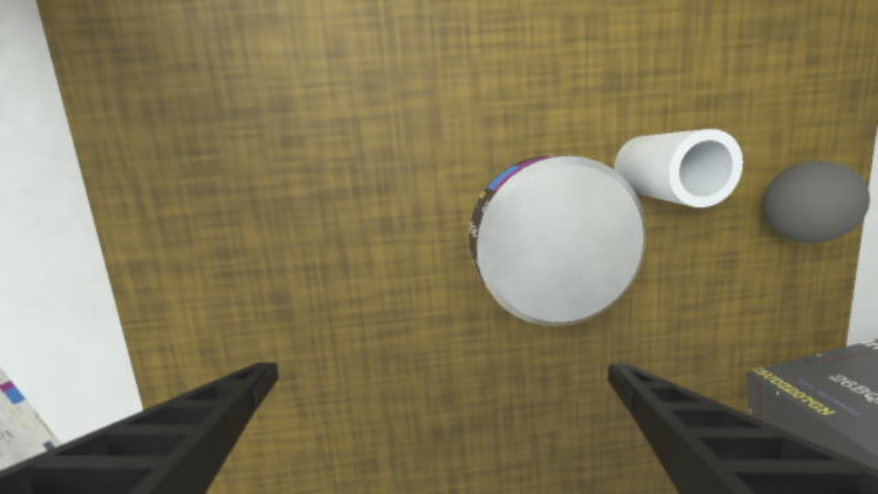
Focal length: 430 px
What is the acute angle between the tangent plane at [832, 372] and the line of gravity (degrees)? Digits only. 0
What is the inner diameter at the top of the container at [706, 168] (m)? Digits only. 0.024
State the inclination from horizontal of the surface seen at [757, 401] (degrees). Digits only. 90
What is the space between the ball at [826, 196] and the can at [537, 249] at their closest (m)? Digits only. 0.075
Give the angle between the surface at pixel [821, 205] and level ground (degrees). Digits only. 37
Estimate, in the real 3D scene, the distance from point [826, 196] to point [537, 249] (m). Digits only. 0.142
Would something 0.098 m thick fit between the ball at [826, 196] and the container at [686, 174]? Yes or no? No
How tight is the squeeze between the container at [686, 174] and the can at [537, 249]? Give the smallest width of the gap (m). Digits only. 0.006
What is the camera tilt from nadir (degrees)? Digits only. 13
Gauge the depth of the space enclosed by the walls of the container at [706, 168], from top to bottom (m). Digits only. 0.049
